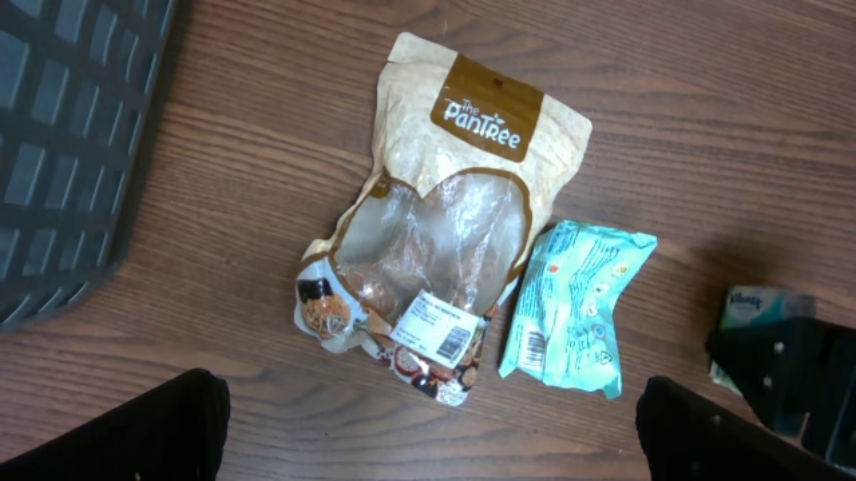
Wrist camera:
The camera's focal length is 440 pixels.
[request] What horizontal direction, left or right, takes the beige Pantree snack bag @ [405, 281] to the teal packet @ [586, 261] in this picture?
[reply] right
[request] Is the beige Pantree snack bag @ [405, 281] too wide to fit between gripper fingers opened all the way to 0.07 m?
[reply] yes
